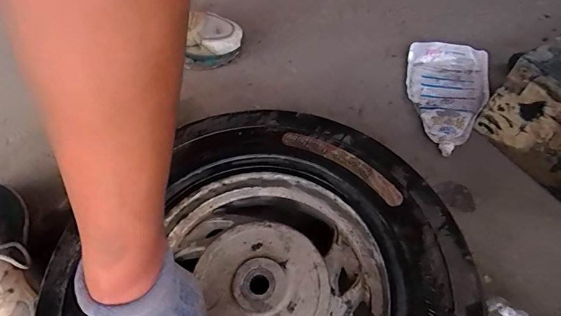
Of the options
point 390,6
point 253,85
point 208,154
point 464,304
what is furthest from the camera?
point 390,6

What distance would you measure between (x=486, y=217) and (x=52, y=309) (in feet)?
1.51

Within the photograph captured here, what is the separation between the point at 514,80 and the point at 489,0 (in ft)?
0.78

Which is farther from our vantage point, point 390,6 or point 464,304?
point 390,6

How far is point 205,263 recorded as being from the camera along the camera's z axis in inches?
14.45

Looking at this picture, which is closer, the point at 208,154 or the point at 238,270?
the point at 238,270

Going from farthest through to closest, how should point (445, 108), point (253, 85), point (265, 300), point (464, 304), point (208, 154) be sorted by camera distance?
point (253, 85)
point (445, 108)
point (208, 154)
point (265, 300)
point (464, 304)

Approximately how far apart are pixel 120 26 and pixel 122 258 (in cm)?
13.3

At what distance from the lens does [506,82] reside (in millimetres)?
431

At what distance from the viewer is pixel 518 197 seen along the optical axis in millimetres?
445

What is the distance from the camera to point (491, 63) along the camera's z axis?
0.55m

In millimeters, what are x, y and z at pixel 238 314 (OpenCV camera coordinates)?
(-38, 142, 342)

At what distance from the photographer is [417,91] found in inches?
21.50

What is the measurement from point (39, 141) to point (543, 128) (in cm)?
66.1

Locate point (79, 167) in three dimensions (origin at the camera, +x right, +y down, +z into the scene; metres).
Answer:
(-0.109, 0.005, 0.202)

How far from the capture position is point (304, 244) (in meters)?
0.37

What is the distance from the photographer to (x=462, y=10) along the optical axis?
0.61 metres

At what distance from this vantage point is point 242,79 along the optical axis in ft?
1.98

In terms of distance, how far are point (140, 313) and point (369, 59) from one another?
49.9 centimetres

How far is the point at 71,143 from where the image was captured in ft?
0.64

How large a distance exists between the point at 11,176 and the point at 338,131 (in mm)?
463

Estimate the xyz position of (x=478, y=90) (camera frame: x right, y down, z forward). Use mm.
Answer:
(276, -94, 530)

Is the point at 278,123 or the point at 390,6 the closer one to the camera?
the point at 278,123
